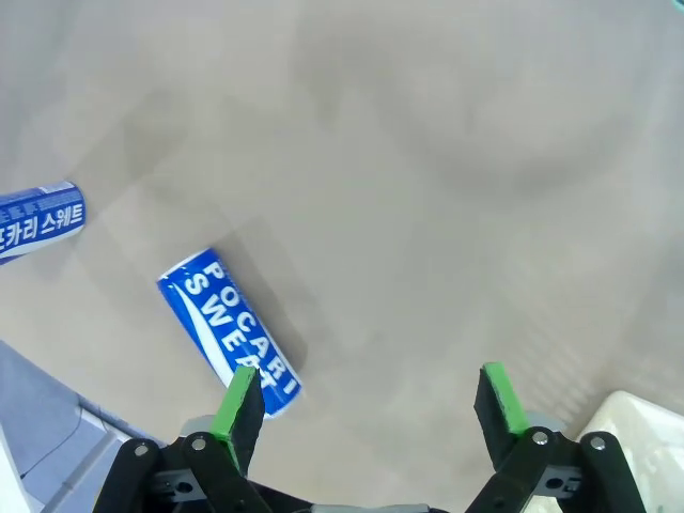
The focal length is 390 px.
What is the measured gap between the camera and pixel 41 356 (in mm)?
356

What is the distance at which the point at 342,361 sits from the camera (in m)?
0.305

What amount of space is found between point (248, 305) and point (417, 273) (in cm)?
12.7

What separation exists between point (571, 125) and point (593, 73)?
0.160ft

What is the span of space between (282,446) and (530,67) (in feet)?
1.256

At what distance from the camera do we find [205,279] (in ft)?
0.846

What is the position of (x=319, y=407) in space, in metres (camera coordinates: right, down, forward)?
(-0.019, 0.125, 0.321)

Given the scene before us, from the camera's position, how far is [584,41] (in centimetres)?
21.4

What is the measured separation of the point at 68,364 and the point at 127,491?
1.262 feet

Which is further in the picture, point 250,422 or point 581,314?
point 581,314

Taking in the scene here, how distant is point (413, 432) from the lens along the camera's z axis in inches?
12.60

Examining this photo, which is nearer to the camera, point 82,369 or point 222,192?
point 222,192

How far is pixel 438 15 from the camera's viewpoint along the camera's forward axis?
224 millimetres

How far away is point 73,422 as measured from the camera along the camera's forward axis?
150.4 centimetres

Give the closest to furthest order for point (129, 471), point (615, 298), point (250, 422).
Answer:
1. point (129, 471)
2. point (250, 422)
3. point (615, 298)

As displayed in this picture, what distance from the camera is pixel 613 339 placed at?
0.905 ft

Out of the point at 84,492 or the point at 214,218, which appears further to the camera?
the point at 84,492

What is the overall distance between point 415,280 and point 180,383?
234 mm

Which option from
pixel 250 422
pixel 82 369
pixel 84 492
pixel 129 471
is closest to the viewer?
pixel 129 471

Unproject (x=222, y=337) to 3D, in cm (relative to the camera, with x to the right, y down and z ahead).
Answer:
(-8.3, 5.2, 26.0)

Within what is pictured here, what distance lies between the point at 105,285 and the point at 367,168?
10.03 inches

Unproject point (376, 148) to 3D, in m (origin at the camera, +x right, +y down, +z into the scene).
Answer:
(0.024, -0.078, 0.255)

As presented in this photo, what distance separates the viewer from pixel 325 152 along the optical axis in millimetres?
260
